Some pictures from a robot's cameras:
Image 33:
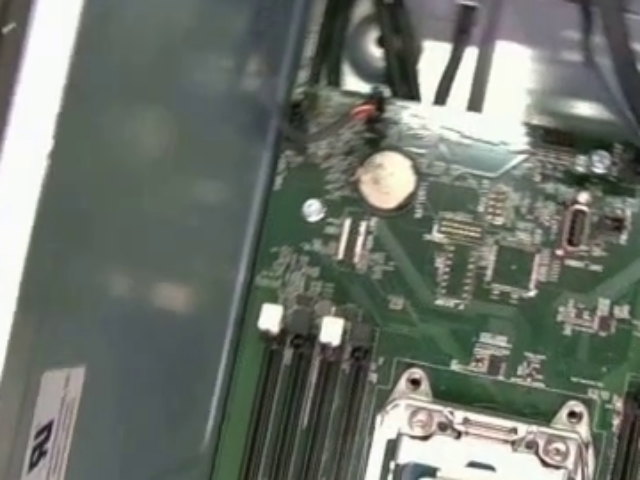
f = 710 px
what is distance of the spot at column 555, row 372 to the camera 0.231 m.
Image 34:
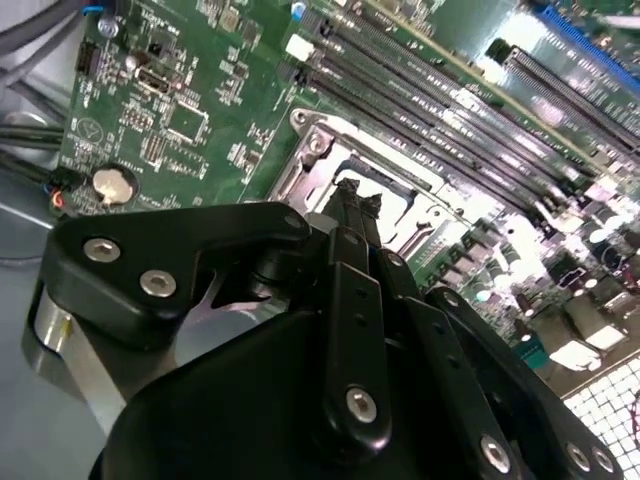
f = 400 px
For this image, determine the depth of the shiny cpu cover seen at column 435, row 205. 0.199 m.
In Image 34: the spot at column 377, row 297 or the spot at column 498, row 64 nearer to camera The spot at column 377, row 297.
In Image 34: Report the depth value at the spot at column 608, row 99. 0.170 m.
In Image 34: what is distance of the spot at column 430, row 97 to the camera 0.171 m.
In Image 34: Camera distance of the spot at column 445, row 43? 0.161 m.
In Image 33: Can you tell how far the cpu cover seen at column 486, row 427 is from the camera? 0.226 m.
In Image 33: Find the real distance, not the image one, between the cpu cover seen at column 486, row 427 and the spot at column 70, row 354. 0.139 m.
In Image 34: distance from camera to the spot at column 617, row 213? 0.194 m.
